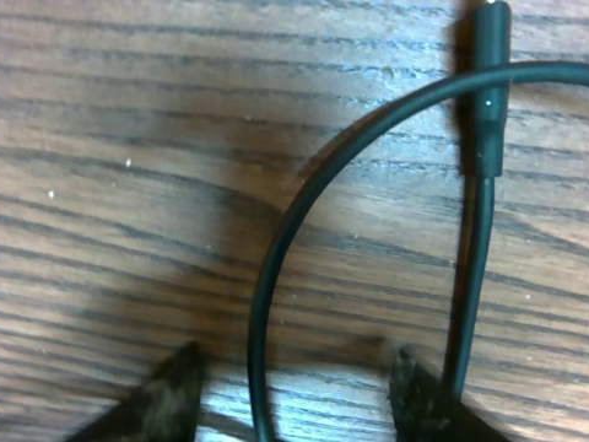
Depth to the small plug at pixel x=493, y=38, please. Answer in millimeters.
Roughly 84 millimeters.
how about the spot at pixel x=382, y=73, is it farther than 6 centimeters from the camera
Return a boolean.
True
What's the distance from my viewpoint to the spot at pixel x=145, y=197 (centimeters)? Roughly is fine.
Roughly 9 centimeters.
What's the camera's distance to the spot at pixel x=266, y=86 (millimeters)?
Roughly 90 millimeters.
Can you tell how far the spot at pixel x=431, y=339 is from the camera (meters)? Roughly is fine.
Roughly 0.10 meters.
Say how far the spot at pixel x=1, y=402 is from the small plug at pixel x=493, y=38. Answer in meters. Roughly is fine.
Roughly 0.14 meters.
